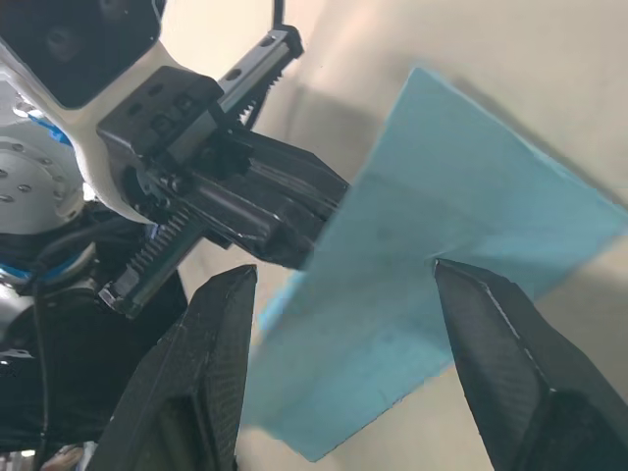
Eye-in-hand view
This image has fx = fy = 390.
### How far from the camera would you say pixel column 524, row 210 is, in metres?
Roughly 0.088 m.

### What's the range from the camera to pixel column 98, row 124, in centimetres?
Roughly 11.7 cm from the viewpoint.

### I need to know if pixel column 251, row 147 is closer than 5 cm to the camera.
No.

